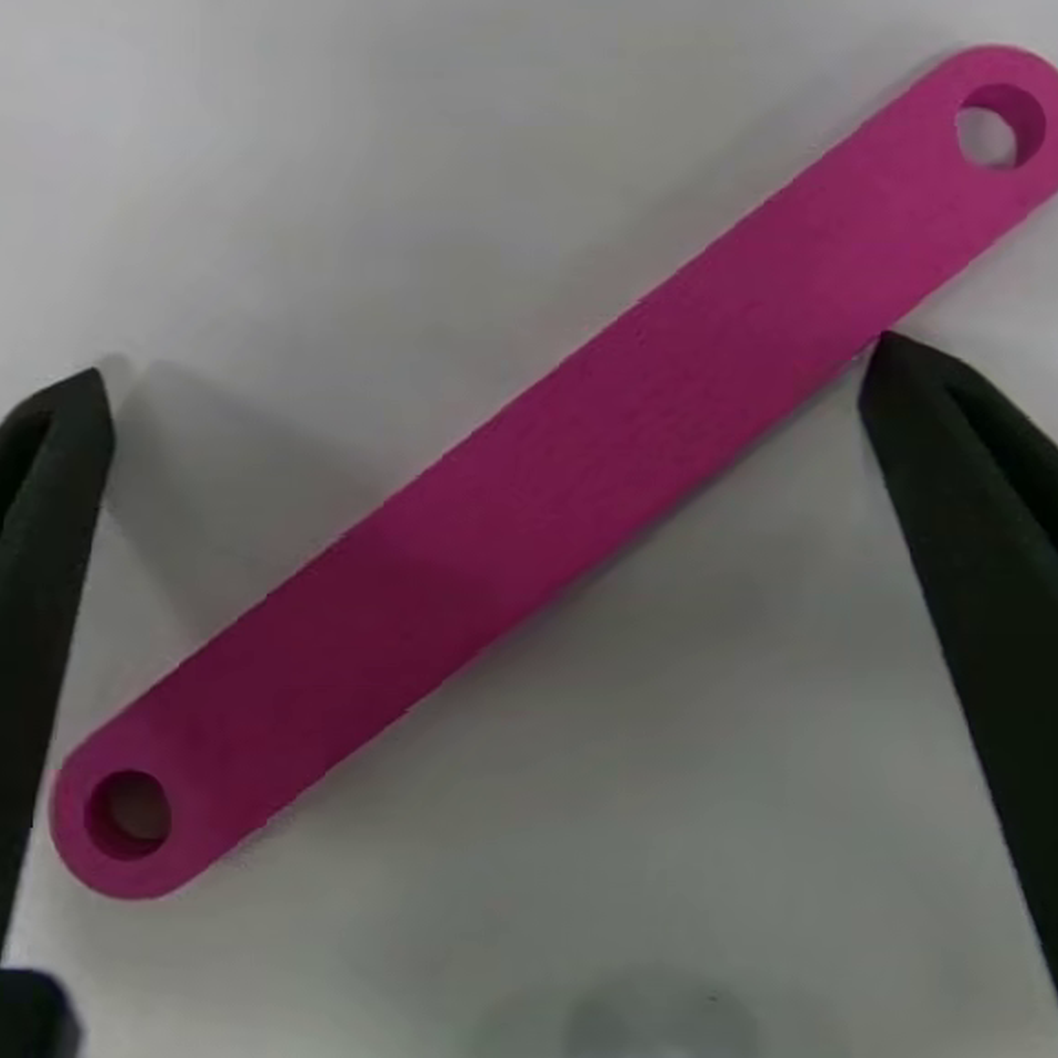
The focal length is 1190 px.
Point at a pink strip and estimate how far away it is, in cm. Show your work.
Pixel: (786, 298)
Edges: (510, 402), (623, 544)
Size in the image = sqrt((623 - 510)^2 + (544 - 402)^2) = 181 px
Physical size: about 1.8 cm
Depth = focal length * physical size / size in the image = 1190 * 1.8 / 181 = 11.8 cm
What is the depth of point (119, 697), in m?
0.126
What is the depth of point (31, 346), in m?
0.129
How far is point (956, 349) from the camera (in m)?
0.123
